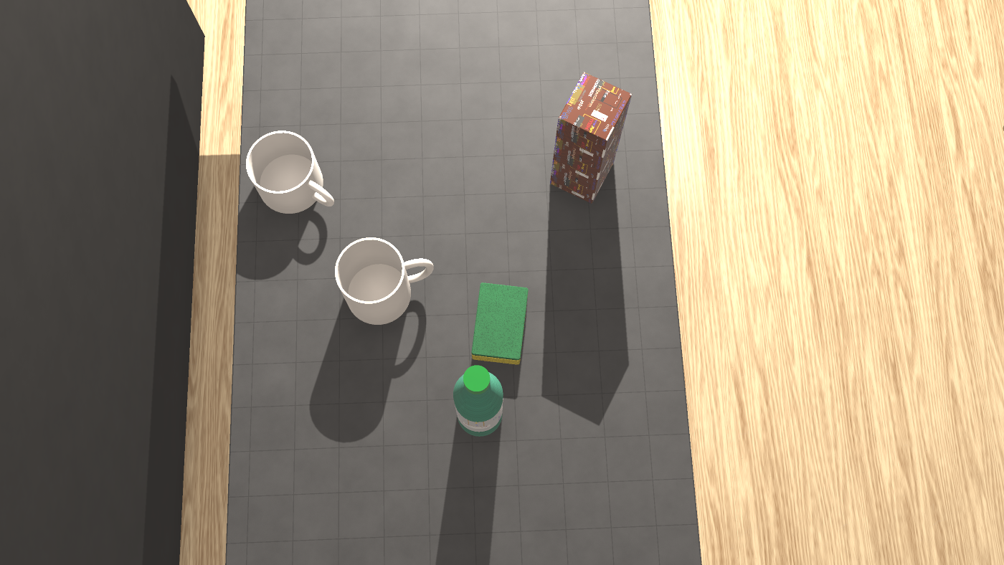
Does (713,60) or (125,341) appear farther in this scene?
(713,60)

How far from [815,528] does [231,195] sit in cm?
134.1

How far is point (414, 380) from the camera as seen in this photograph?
4.576ft

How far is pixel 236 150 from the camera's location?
2.20m

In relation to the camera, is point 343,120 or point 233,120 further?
point 233,120

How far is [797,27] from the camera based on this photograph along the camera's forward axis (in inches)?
90.14

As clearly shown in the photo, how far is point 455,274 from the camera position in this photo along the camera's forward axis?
143.9 centimetres

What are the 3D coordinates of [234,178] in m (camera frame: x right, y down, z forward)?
(-0.561, -0.217, 2.178)

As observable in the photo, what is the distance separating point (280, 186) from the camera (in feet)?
4.83

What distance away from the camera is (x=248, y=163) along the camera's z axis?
1.40 m

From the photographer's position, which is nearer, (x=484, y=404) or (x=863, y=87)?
(x=484, y=404)

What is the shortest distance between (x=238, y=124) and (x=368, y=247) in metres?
0.97

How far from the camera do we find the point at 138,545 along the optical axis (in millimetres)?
1731

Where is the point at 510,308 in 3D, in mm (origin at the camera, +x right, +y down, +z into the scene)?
(12, 35, 1391)

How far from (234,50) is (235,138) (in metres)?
0.21

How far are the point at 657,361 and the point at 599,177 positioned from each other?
0.855 feet

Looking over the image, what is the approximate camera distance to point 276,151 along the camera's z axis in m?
1.47
